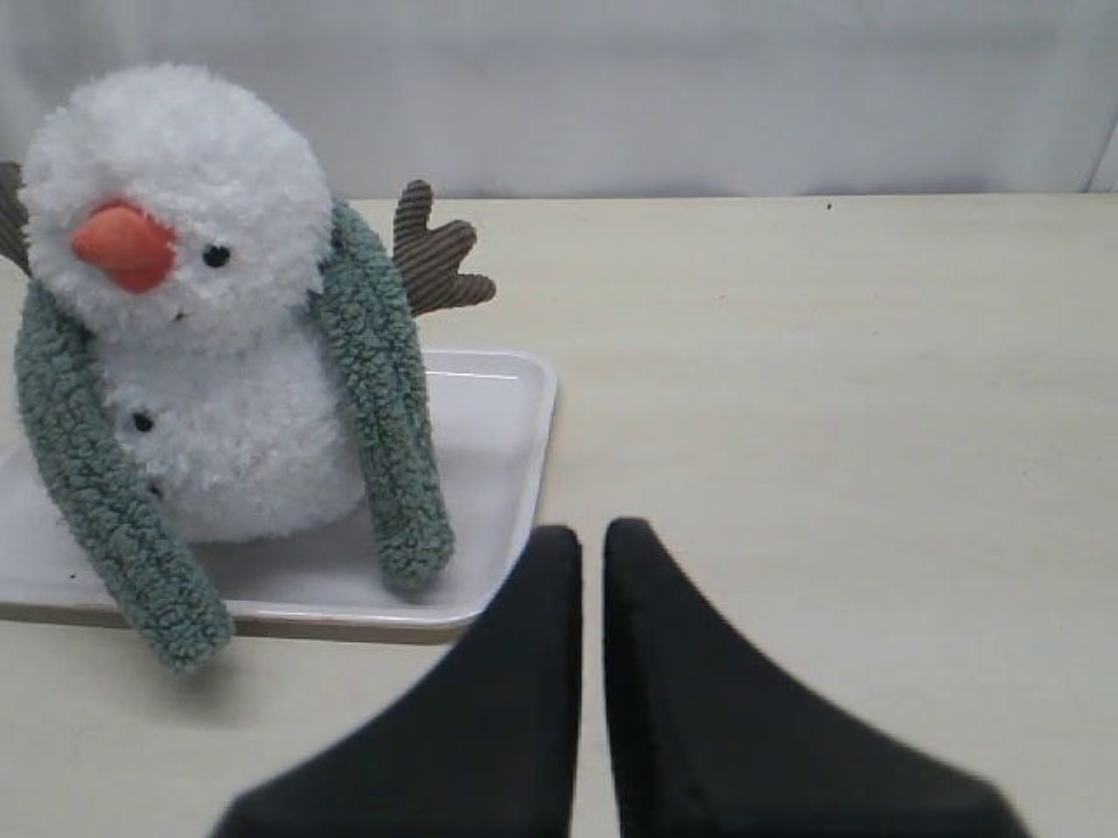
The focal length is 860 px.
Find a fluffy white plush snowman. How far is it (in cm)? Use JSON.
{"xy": [172, 240], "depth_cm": 28.6}
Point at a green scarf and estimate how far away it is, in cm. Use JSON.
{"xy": [168, 601], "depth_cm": 29.7}
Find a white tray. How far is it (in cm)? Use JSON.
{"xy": [301, 585], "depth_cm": 35.8}
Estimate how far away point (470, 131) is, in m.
0.68
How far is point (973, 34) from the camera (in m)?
0.61
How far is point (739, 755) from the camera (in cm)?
6.1
